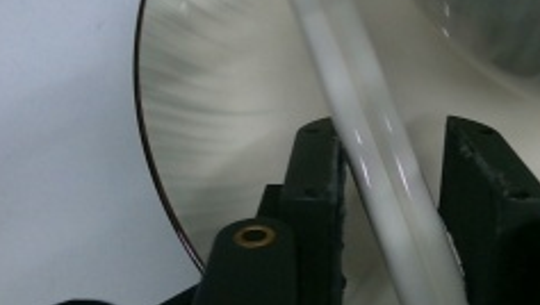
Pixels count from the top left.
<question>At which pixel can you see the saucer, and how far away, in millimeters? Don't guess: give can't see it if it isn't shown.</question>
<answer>(222, 117), 121 millimeters</answer>
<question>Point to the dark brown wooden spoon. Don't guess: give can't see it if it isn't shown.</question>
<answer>can't see it</answer>
